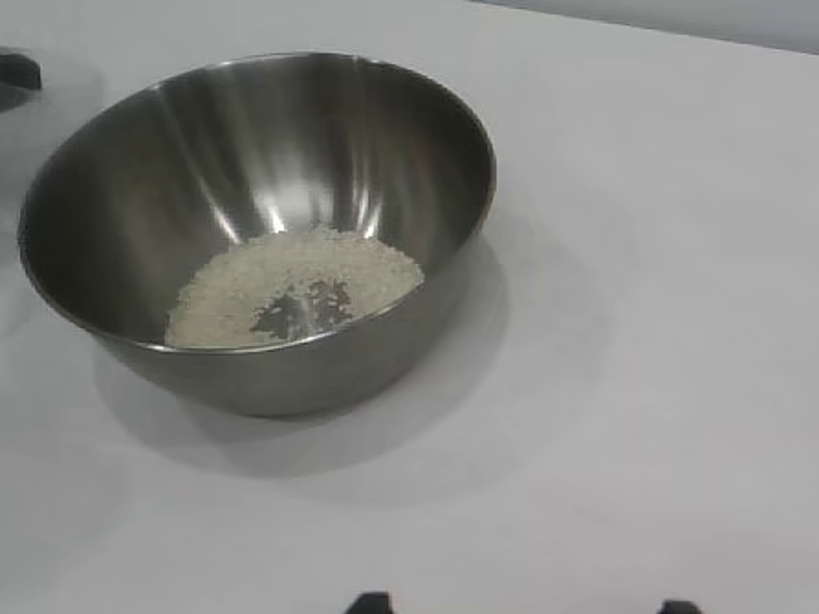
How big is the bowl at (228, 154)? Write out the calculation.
Real size ≈ 15.2 cm
Edge pixels: (58, 148), (459, 290)
Apparent size = √((459 - 58)² + (290 - 148)²) = 425 px
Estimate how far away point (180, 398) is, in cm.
33.8
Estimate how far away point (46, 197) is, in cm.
31.8
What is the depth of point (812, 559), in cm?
29.3
